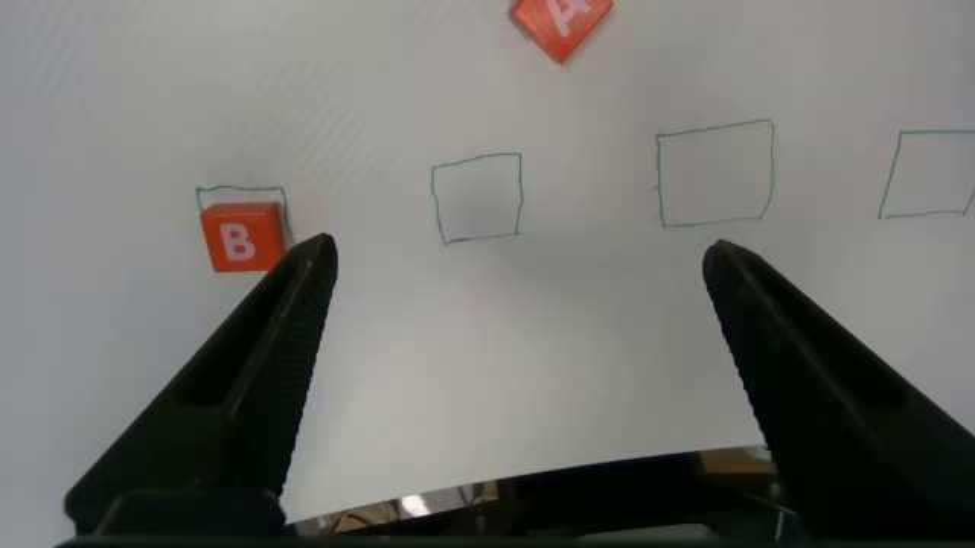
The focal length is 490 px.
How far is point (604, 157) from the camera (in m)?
0.234
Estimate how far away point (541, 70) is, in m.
0.215
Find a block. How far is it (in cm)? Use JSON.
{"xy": [241, 226], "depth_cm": 21.9}
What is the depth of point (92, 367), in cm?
26.1
